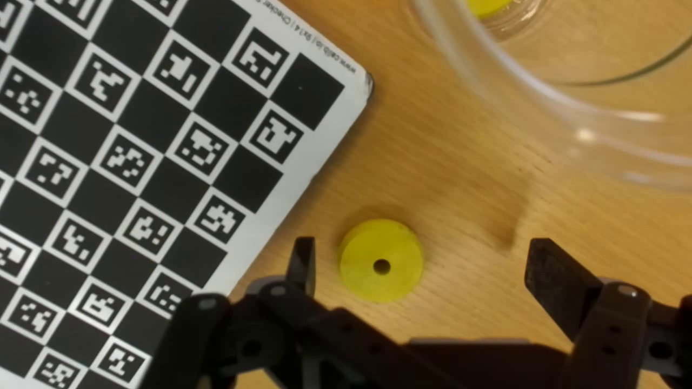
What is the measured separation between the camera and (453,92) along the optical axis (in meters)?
0.15

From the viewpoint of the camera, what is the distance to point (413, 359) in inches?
3.11

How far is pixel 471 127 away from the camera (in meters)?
0.16

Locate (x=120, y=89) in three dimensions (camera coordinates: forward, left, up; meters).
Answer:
(0.141, 0.081, 0.038)

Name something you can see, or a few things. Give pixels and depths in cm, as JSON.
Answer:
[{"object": "token", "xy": [381, 260], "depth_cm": 17.0}, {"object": "checkered board", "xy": [134, 183], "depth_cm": 15.1}]

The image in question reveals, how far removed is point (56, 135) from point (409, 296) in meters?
0.15

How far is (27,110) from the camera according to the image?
0.14 m

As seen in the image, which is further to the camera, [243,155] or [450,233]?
[450,233]

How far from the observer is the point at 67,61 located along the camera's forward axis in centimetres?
13.8

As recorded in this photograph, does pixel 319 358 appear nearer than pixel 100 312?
Yes

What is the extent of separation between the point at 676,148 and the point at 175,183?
0.20m

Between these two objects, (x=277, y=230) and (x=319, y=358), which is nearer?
(x=319, y=358)

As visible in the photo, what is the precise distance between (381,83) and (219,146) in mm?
66

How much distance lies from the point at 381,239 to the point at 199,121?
84mm

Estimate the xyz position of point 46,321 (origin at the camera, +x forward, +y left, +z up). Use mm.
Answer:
(164, 125, -52)

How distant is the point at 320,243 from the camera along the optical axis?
17.3 centimetres

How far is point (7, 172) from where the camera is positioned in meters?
0.15

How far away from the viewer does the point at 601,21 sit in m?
0.14
